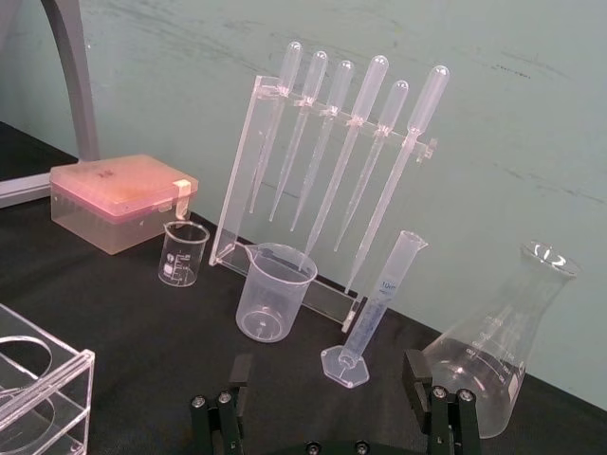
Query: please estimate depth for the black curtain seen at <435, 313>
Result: No black curtain in this image
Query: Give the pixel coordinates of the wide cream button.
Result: Wide cream button not found
Query: What's the camera depth reading for the spot at pixel <398, 414>?
Result: Around 29.2 centimeters
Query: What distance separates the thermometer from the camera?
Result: Not in view
Query: Point to the measuring cylinder.
Result: <375, 303>
Query: What distance separates the spot at pixel <26, 214> from the spot at pixel <579, 255>?
Result: Around 73.3 centimeters
